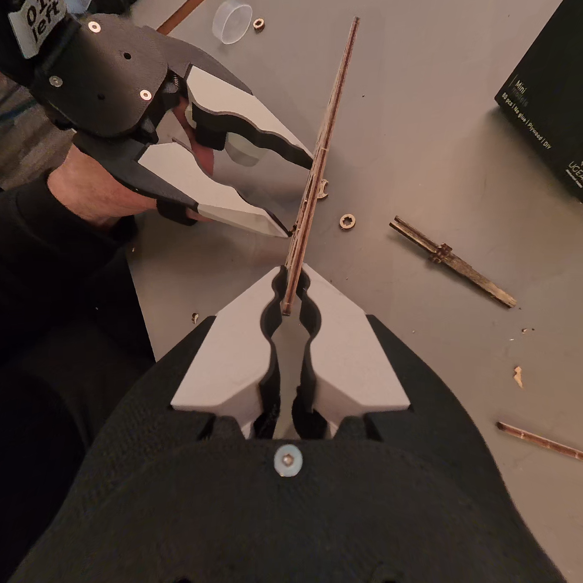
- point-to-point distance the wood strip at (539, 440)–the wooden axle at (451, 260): 11.1 centimeters
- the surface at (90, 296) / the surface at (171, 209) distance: 22.2 centimeters
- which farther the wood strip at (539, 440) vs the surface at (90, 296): The surface at (90, 296)
